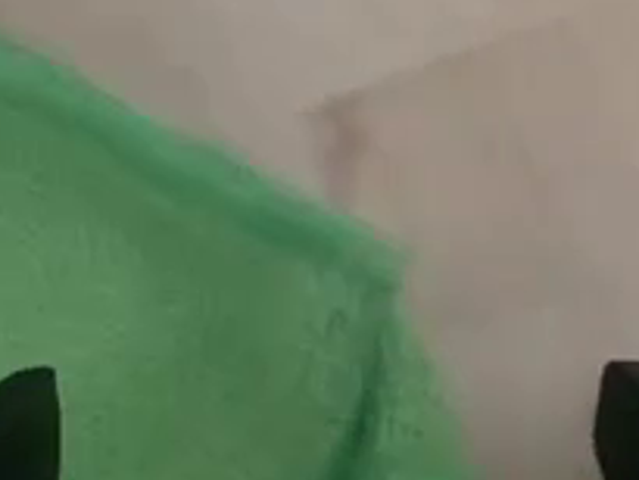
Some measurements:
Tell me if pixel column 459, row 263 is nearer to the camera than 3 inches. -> no
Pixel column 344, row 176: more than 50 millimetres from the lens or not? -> yes
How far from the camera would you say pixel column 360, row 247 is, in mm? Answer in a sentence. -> Seen from the camera, pixel column 360, row 247 lies at a depth of 127 millimetres.
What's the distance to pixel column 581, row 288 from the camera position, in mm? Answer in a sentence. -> The camera sees pixel column 581, row 288 at a depth of 122 millimetres.
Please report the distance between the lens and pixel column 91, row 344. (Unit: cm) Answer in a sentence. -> Pixel column 91, row 344 has a depth from the camera of 12.8 centimetres.
